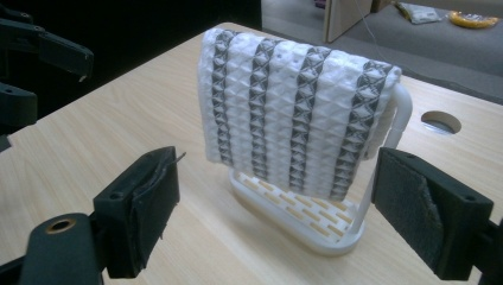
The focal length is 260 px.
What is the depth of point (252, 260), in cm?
26.8
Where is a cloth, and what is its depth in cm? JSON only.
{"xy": [294, 96], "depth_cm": 16.6}
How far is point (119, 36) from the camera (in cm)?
109.4
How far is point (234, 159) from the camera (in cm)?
24.5
